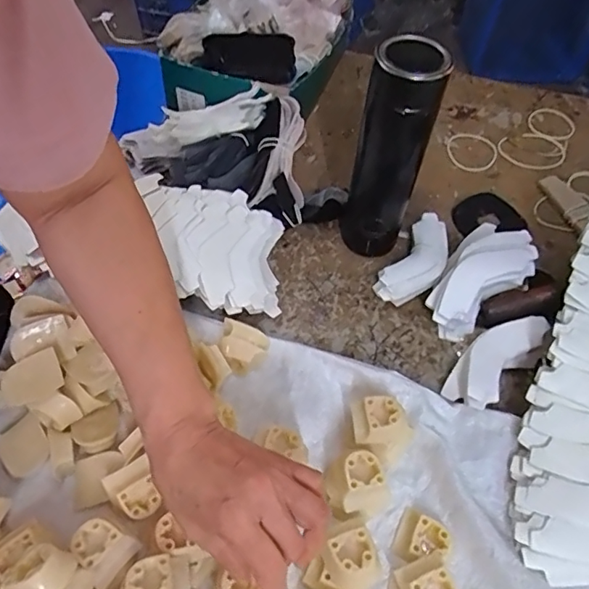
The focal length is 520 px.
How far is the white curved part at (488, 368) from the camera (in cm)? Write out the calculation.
Edge pixels: (453, 401), (543, 316)
Actual size ≈ 11.8 cm
Size in the image = √((543 − 453)² + (401 − 316)²) = 124 px
Depth = focal length × actual size / size in the image = 520 × 11.8 / 124 = 49.5 cm
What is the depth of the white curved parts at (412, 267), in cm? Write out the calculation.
Edge pixels: (443, 221), (385, 301)
Actual size ≈ 10.8 cm
Size in the image = √((443 − 385)² + (301 − 221)²) = 99 px
Depth = focal length × actual size / size in the image = 520 × 10.8 / 99 = 56.7 cm
